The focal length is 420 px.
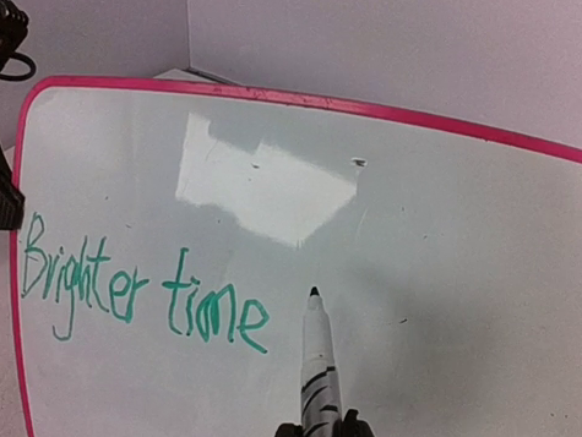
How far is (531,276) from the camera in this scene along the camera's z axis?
15.3cm

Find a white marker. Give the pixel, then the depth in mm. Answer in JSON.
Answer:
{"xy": [320, 362], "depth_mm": 106}

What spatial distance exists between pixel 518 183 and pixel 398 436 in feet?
0.406

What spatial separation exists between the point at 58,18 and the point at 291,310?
687mm

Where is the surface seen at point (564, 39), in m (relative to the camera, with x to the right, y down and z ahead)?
(0.332, -0.225, 0.413)

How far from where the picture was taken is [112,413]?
0.207 metres

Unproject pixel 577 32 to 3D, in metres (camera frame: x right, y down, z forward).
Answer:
(0.342, -0.231, 0.396)

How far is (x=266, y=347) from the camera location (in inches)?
7.12

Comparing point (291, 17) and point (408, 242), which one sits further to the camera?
point (291, 17)

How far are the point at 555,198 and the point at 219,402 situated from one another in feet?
0.582

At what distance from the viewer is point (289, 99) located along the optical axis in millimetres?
167

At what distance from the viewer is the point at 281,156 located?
170mm

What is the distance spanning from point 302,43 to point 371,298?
1.977ft

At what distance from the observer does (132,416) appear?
8.03 inches

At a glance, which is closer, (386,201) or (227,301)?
(386,201)

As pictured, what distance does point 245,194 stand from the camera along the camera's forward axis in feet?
0.574

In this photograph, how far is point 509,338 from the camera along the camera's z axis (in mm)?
157

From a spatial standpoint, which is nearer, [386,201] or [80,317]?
[386,201]
